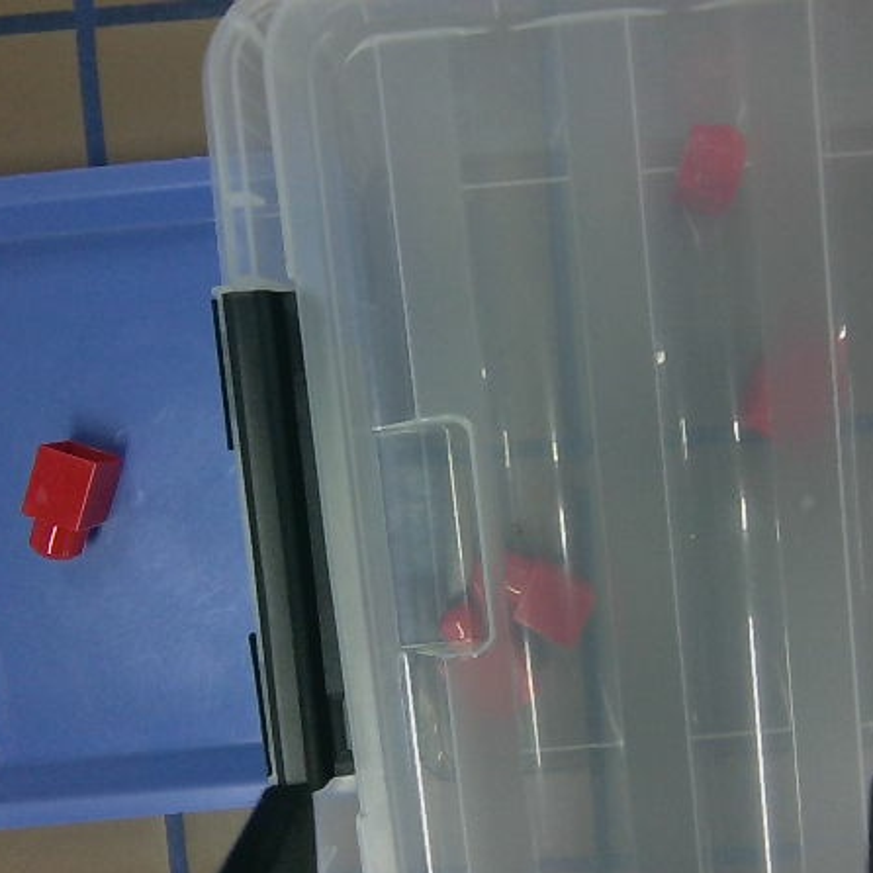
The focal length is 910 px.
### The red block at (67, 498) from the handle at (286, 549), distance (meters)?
0.200 meters

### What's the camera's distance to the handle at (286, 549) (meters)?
0.311 meters

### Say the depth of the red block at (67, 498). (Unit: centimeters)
45.0 centimeters

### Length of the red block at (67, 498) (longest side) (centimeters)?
6.0 centimeters

